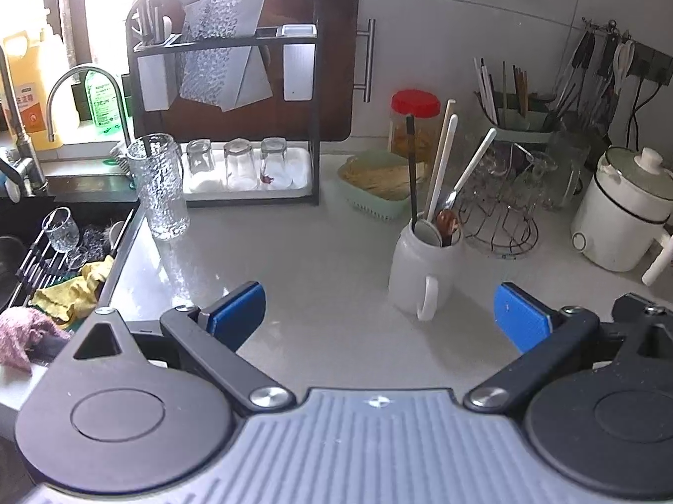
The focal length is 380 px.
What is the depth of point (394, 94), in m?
0.691
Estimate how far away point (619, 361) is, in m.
0.063
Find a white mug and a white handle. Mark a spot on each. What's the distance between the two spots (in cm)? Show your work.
White mug: at (424, 270), depth ≈ 43.9 cm
White handle: at (426, 312), depth ≈ 44.0 cm
Offset across the image ≈ 5.4 cm
Depth offset = 44.0 - 43.9 = 0.1 cm
Straight-line distance = √(offset across the image² + depth offset²) = √(5.4² + 0.1²) = 5.4 cm
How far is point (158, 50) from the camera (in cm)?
42.9
